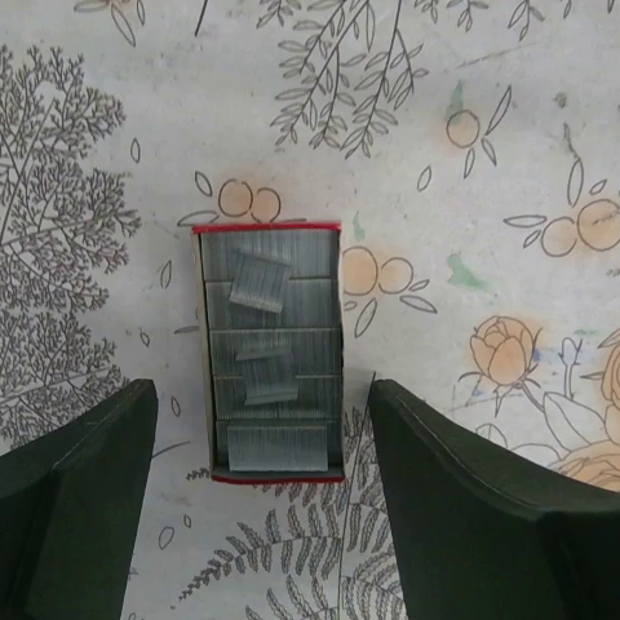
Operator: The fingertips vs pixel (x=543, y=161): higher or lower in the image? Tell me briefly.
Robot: In the image, the fingertips appear lower than pixel (x=543, y=161).
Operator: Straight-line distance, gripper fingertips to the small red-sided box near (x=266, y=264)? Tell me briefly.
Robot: The fingertips are 3.3 centimetres from the small red-sided box.
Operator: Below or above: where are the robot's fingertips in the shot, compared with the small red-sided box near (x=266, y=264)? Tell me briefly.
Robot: In the shot, the robot's fingertips are below the small red-sided box near (x=266, y=264).
